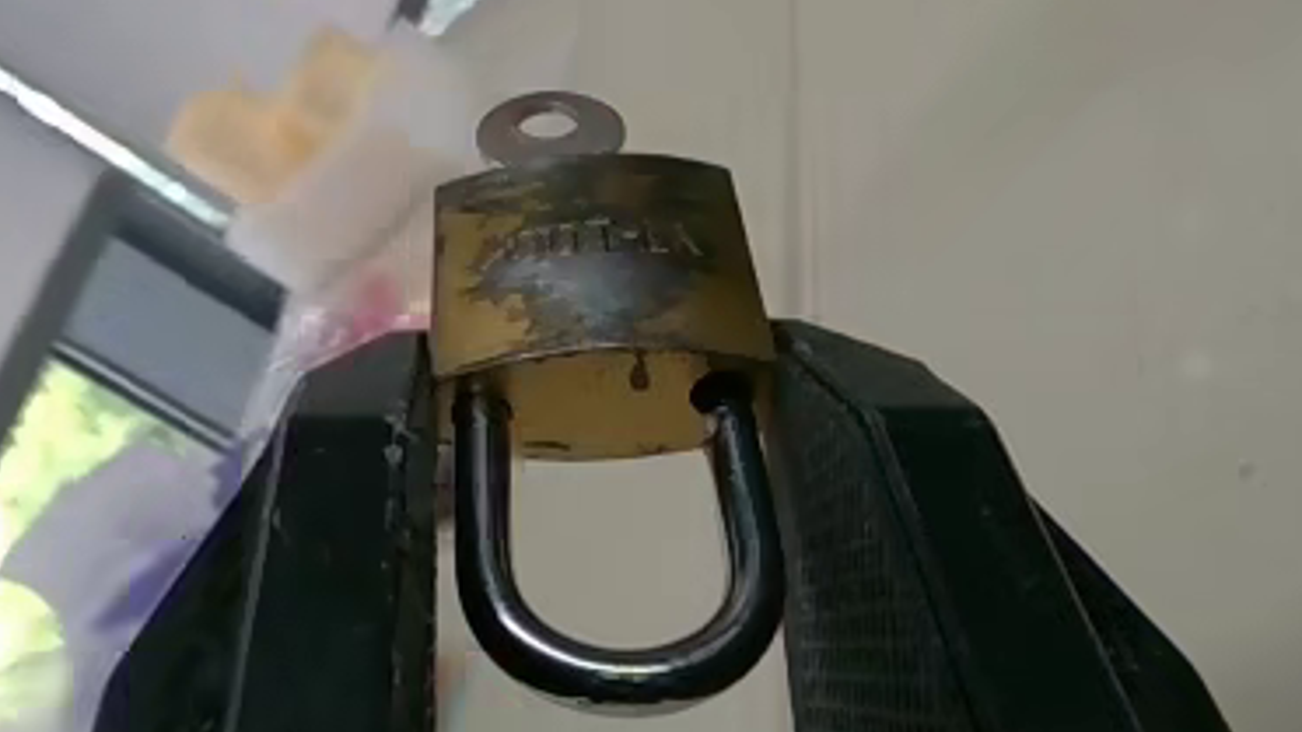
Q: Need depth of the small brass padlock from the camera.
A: Estimated at 94 mm.
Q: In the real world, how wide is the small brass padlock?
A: 22 mm, roughly.
